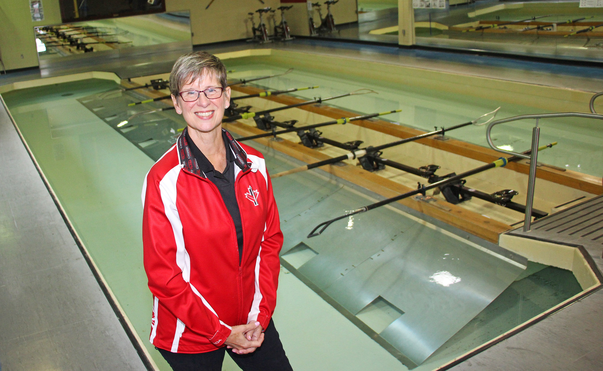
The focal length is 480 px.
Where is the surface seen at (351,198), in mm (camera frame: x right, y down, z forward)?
(359, 91, 3479)

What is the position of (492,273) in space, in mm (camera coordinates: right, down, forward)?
(997, 461, 2521)

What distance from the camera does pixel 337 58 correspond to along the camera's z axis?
8.63m

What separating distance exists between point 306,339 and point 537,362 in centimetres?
106

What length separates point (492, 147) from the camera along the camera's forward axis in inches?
98.3

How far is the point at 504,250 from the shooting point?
8.53ft

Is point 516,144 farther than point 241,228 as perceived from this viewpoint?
Yes

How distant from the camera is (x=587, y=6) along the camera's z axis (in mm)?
6121

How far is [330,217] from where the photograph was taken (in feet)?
10.8

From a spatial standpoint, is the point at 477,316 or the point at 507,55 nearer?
the point at 477,316

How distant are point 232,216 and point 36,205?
1938 mm

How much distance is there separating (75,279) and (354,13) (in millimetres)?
11114

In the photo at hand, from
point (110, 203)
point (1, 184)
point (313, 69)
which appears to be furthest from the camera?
point (313, 69)

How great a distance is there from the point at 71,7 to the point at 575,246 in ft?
35.5

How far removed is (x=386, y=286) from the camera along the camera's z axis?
8.50 feet

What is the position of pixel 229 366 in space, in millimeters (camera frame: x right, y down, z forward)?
(-314, 788, 2102)

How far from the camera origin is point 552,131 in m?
4.79

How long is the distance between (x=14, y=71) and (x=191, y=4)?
4178mm

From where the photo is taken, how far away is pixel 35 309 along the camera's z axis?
5.81ft

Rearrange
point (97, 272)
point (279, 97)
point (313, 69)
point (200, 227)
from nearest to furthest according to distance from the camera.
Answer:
point (200, 227) → point (97, 272) → point (279, 97) → point (313, 69)

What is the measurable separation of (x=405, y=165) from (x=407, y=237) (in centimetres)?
102

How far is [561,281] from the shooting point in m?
2.44
